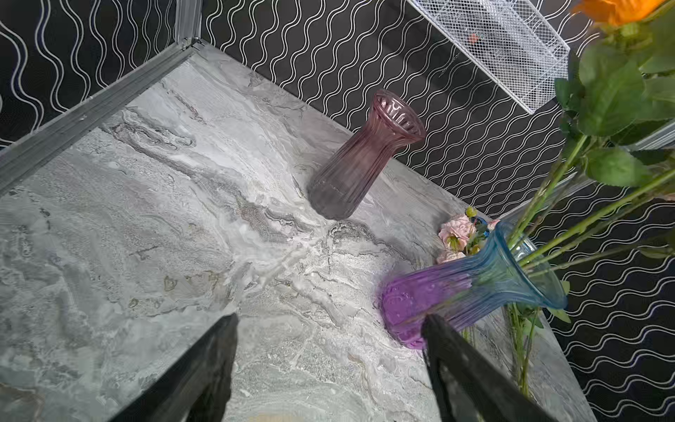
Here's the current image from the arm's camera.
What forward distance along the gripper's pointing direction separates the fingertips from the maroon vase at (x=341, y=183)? Around 30.6 cm.
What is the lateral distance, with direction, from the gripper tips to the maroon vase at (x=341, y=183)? 1.4 cm right.
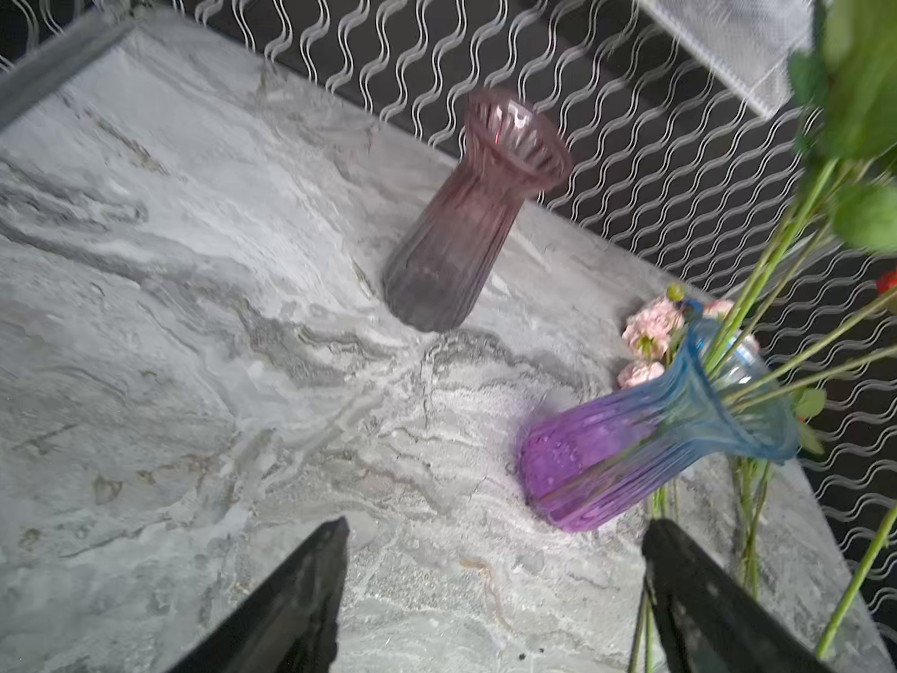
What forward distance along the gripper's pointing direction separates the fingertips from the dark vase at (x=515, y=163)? Around 23.6 cm.
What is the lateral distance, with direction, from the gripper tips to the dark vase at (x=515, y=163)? 1.0 cm right.
